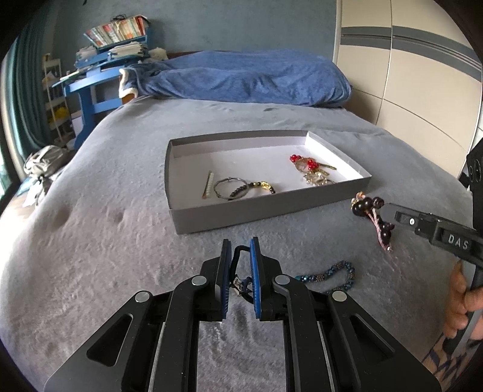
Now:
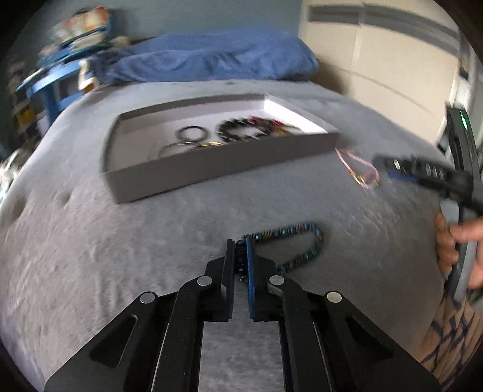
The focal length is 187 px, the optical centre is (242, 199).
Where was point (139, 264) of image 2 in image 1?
hidden
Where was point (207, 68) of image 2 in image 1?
[246, 90]
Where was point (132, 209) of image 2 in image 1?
[193, 241]
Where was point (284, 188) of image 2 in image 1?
[322, 232]
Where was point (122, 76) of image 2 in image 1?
[161, 89]
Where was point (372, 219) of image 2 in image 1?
[389, 261]
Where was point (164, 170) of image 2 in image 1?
[226, 212]
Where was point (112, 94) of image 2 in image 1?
[153, 108]
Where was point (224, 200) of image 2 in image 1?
[273, 240]
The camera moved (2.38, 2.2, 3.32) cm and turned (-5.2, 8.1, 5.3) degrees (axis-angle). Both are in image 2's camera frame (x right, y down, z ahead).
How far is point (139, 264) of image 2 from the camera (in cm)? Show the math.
In image 1: hidden, so can't triangulate
Estimated depth: about 10.6 cm
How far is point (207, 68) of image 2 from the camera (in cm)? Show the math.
In image 1: (246, 90)
Lens distortion: too large to triangulate
Estimated depth: about 78.7 cm
